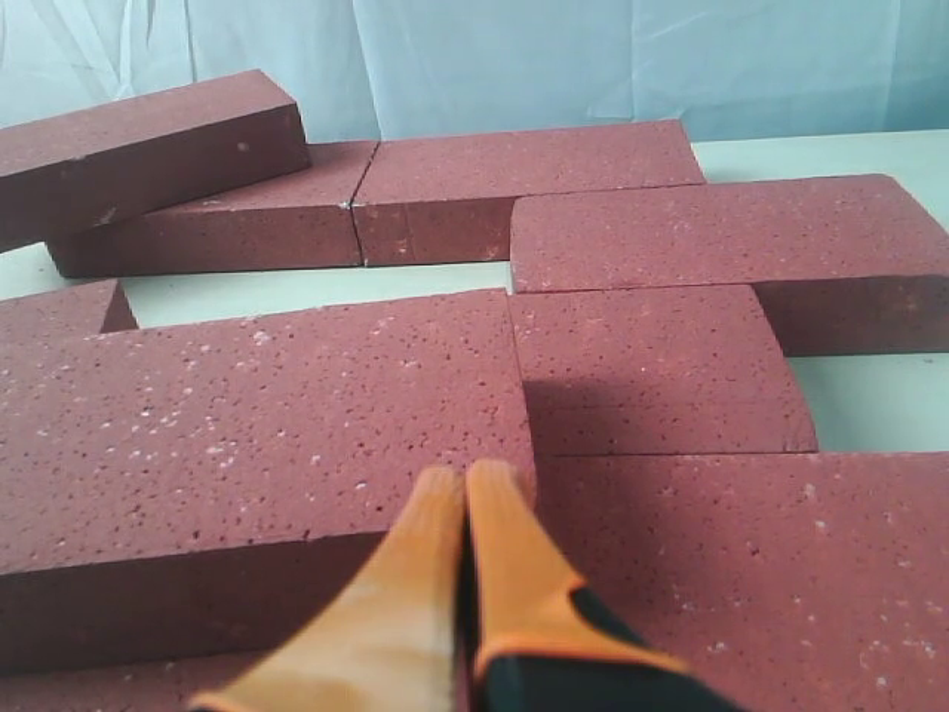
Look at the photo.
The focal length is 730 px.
What is the current distance between the fingertips and the speckled brick near [789, 571]?
1. 17 centimeters
2. 32 centimeters
1.
